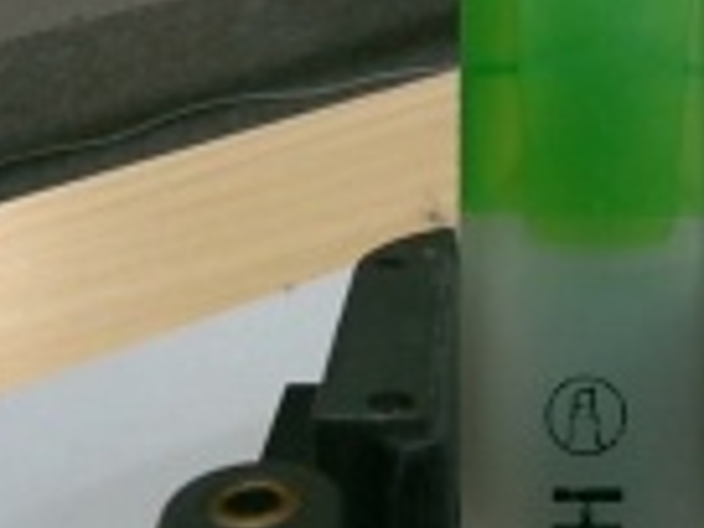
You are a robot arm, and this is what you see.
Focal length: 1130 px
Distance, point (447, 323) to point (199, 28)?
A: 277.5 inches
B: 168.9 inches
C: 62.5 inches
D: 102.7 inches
C
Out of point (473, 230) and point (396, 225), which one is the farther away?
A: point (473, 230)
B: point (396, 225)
B
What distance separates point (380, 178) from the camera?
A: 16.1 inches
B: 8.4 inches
A
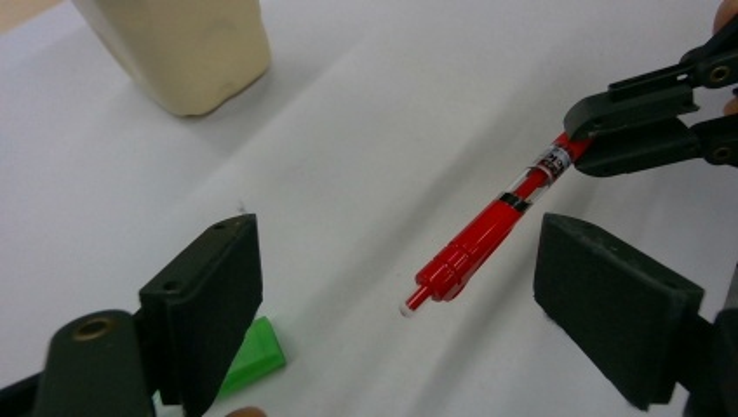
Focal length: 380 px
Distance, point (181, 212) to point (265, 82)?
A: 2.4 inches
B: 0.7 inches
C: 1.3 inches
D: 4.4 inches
D
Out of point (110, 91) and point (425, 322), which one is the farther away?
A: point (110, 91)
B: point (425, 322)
A
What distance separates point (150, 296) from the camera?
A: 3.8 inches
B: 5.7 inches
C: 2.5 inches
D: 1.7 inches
C
